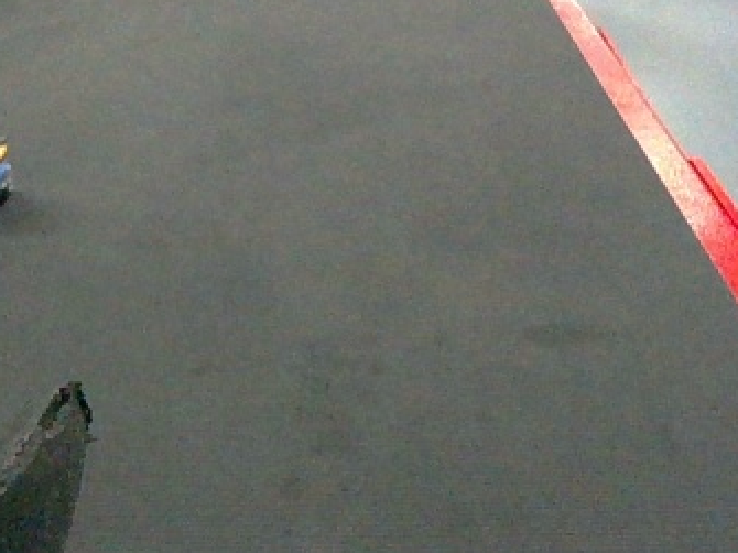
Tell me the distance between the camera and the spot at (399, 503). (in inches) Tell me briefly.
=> Maybe 14.4 in.
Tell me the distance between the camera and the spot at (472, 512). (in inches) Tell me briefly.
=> Maybe 14.2 in.
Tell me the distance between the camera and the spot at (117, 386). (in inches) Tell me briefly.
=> Maybe 16.3 in.
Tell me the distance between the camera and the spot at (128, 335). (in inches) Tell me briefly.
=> Maybe 17.5 in.
